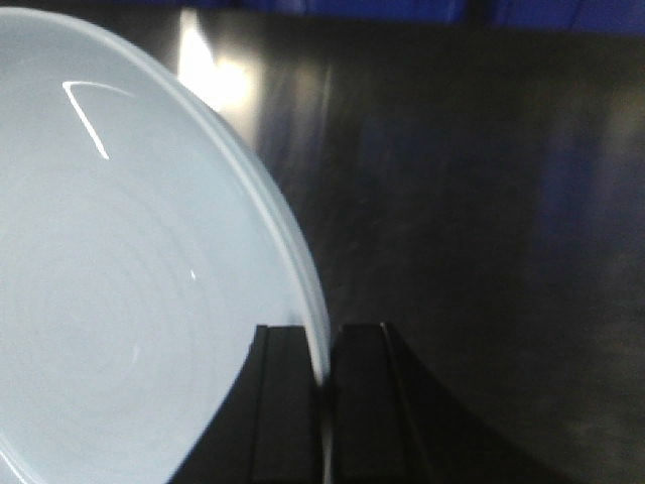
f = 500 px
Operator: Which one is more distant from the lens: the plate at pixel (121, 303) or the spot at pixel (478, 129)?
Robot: spot at pixel (478, 129)
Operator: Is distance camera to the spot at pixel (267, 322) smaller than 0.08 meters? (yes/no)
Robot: no
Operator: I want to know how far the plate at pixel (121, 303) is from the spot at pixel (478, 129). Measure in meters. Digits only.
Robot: 0.245
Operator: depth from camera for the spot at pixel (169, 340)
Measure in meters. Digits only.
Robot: 0.161
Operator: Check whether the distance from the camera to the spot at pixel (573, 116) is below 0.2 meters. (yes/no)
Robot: no
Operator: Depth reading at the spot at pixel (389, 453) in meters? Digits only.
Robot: 0.072
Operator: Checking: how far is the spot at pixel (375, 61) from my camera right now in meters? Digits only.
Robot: 0.363
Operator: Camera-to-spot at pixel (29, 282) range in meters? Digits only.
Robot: 0.167
